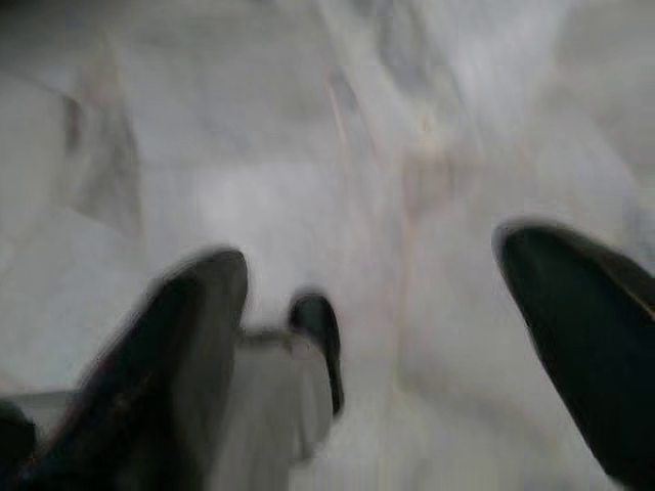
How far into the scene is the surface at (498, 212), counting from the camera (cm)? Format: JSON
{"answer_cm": 60.3}
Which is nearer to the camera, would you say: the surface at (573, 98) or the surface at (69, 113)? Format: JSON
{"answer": "surface at (573, 98)"}
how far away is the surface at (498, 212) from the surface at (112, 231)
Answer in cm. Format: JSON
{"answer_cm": 60.1}
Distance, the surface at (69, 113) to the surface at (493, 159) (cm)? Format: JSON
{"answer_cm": 71.7}
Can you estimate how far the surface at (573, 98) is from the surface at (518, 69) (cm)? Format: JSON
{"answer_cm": 9.2}
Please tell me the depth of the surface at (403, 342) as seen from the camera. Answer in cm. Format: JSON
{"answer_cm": 61.1}
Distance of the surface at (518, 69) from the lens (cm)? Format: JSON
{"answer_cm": 60.5}
